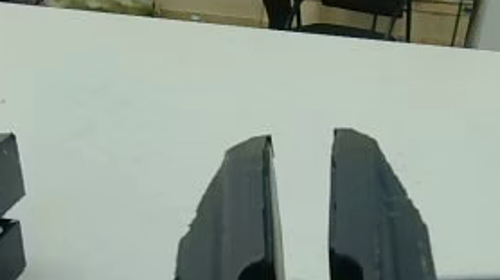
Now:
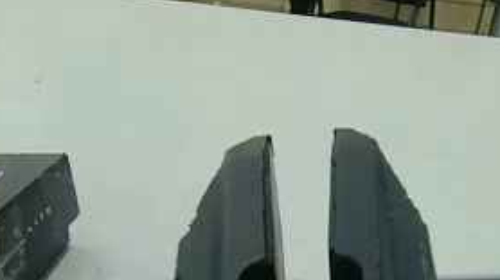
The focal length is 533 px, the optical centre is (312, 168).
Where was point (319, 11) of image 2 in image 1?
[296, 24]
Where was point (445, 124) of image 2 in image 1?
[417, 135]
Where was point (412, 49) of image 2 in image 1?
[388, 61]
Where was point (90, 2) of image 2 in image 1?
[63, 20]
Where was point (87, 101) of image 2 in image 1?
[57, 120]
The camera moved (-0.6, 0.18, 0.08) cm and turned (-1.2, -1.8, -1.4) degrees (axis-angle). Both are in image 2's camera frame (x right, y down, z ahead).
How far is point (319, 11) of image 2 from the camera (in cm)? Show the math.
In image 1: (296, 24)
Lens distortion: small
With the camera's turn undone = (296, 24) rotated by (1.2, 1.8, 1.4) degrees = (316, 12)
Disparity in x = 316 - 319 = -3 px, too small to triangulate
Depth ≈ 230.3 cm
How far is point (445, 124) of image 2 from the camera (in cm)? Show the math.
In image 1: (417, 135)
Lens distortion: small
With the camera's turn undone = (417, 135) rotated by (1.2, 1.8, 1.4) degrees = (436, 126)
Disparity in x = 436 - 445 = -9 px, too small to triangulate
Depth ≈ 36.8 cm
